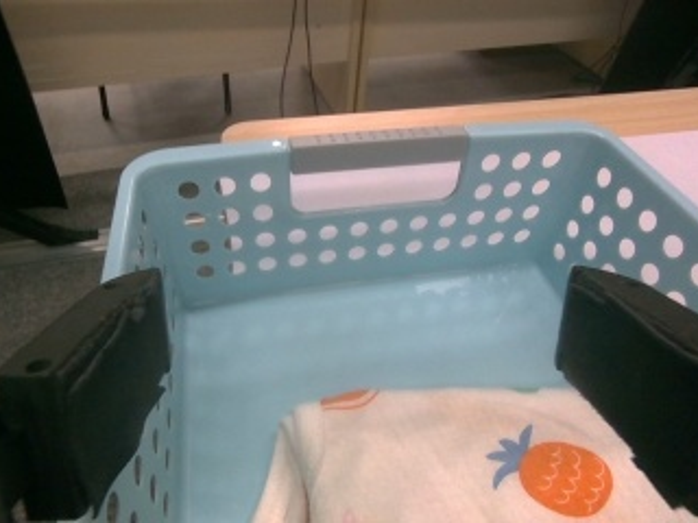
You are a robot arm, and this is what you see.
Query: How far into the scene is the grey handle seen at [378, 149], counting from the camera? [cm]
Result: 20.3
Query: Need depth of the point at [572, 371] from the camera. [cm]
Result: 9.6
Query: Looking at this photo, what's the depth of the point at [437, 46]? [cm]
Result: 150.4
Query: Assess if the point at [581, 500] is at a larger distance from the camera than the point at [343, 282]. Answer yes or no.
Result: no
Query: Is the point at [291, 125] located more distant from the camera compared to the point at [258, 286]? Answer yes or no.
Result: yes
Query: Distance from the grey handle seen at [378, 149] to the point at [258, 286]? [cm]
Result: 8.9
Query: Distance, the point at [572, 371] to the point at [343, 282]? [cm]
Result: 15.9
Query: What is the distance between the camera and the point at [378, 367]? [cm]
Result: 21.8
